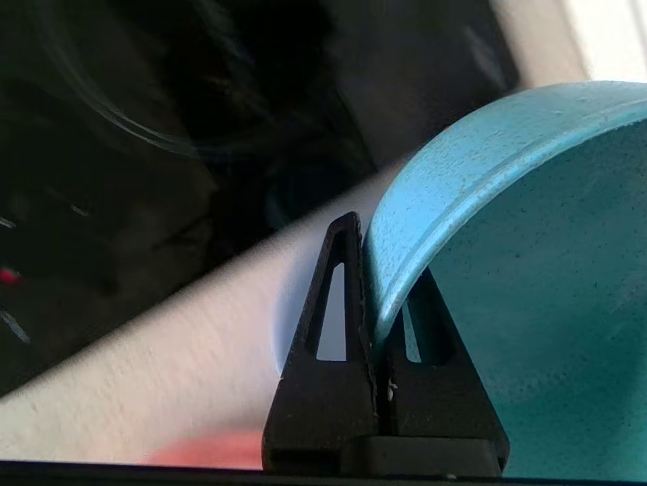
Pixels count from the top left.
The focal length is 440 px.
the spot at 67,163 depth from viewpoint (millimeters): 285
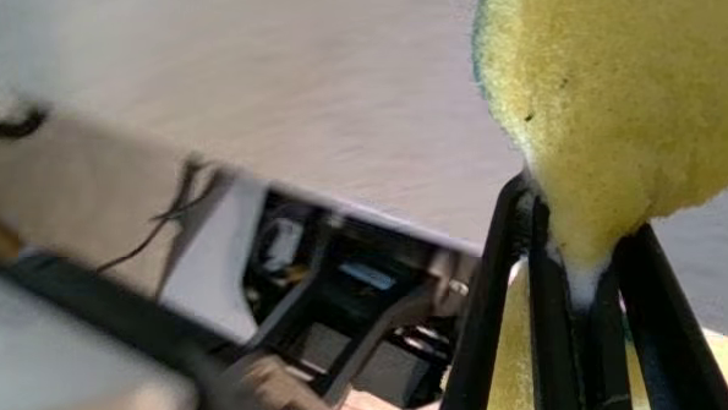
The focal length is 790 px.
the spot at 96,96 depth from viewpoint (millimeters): 330
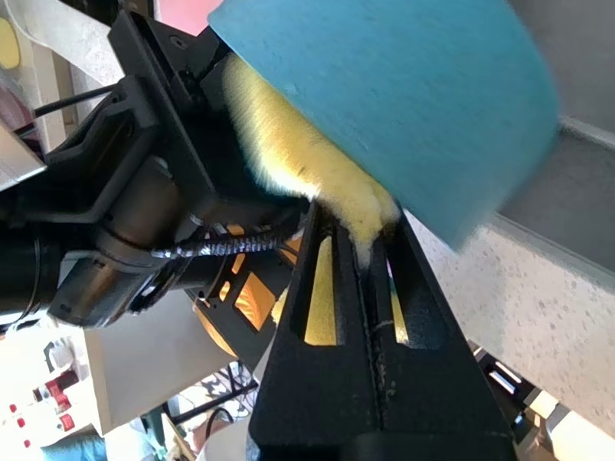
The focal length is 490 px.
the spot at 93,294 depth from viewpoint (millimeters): 242
